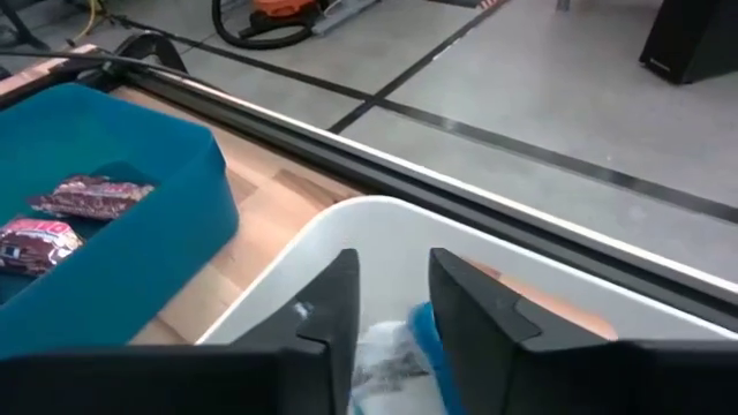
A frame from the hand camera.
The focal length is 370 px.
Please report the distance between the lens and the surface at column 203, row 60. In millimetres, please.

2480mm.

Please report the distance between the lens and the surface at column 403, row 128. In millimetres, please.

1690mm.

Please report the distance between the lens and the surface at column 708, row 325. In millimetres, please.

95mm.

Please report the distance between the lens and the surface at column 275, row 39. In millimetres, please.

2418mm.

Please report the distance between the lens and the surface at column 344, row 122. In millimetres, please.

1728mm.

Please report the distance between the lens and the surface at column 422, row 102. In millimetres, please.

1826mm.

